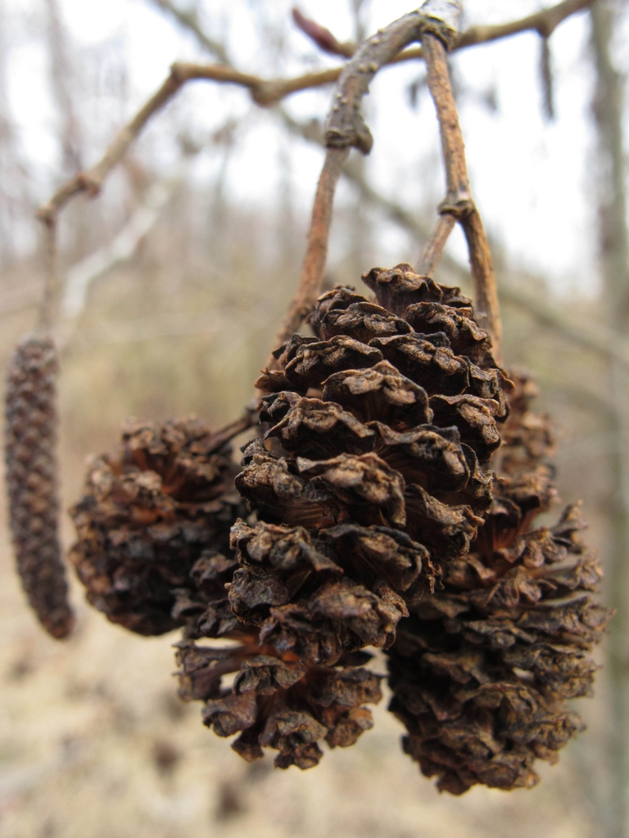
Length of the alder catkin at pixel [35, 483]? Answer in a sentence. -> The overall length of the alder catkin at pixel [35, 483] works out to 0.9 inches.
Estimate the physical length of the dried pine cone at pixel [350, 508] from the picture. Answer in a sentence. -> A ruler laid along the dried pine cone at pixel [350, 508] would read about 0.8 inches.
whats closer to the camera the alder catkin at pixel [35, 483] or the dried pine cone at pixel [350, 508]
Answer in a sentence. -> Of the two, the alder catkin at pixel [35, 483] and the dried pine cone at pixel [350, 508], the one nearest the camera is the dried pine cone.
